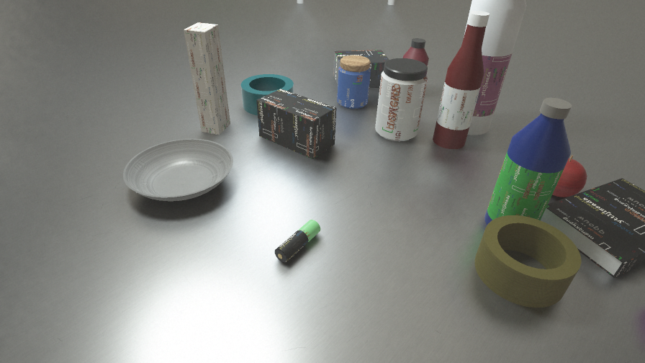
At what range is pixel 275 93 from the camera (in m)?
0.74

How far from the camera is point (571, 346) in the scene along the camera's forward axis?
41.9 centimetres

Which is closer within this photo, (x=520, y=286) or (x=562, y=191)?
(x=520, y=286)

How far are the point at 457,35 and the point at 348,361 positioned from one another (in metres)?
1.22

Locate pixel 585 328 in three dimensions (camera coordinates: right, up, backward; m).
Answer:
(0.288, -0.161, -0.438)

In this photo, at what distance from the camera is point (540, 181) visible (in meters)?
0.49

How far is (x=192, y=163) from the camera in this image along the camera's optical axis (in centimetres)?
66.9

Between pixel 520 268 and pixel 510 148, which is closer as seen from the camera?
pixel 520 268

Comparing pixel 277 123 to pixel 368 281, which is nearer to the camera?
pixel 368 281

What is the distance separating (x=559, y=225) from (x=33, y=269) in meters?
0.68

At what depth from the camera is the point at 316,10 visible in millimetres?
1563

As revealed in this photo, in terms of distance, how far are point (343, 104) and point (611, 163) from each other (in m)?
0.51

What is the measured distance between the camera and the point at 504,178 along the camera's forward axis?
1.706 feet

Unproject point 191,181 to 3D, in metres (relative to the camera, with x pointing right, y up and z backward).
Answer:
(-0.207, -0.001, -0.631)

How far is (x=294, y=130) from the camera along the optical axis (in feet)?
2.27

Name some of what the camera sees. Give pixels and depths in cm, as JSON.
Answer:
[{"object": "box", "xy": [208, 76], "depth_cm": 69.3}, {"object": "jar", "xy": [353, 81], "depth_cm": 82.1}, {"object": "bowl", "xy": [178, 169], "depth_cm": 65.7}]

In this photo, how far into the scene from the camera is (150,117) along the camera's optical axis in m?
0.81

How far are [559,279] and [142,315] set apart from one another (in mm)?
454
